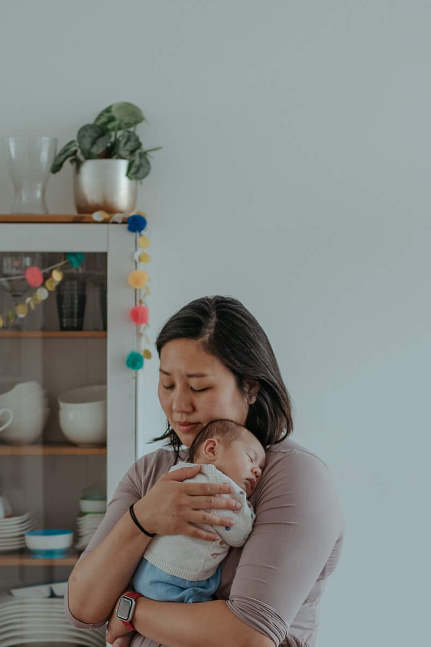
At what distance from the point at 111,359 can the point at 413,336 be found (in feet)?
2.70

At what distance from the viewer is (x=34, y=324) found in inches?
89.4

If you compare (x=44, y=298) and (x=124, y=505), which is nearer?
(x=124, y=505)

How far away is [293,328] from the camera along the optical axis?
2.53 m

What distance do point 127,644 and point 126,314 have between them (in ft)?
3.20

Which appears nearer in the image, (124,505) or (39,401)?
(124,505)

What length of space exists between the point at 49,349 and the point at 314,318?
709 millimetres

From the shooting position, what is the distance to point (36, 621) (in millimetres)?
2211

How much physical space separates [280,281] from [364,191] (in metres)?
0.32

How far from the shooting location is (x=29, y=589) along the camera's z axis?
87.6 inches

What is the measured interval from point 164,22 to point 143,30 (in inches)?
2.2

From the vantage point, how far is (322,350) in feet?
8.31

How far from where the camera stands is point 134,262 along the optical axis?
2.26 meters

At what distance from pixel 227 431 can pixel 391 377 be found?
1.22m

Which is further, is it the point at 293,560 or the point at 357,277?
the point at 357,277

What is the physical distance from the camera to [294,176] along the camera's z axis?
8.40 feet

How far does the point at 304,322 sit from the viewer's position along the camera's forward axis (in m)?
2.54

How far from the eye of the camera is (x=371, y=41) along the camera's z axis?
2.60m

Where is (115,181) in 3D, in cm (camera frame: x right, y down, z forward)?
(-24, -34, 233)

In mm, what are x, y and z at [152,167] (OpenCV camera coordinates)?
(-167, -400, 2551)

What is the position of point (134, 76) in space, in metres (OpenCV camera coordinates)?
(-0.21, -0.64, 2.57)
